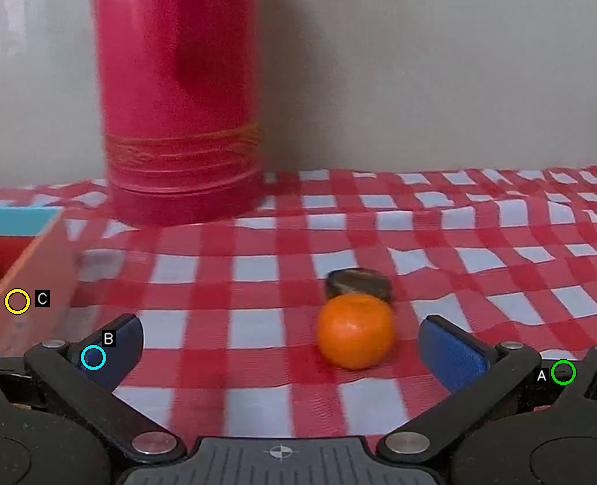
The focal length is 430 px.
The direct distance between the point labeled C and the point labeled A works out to 218 millimetres.
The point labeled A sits 84 millimetres from the camera.
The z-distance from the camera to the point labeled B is 98 millimetres.
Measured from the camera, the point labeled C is 176 millimetres away.
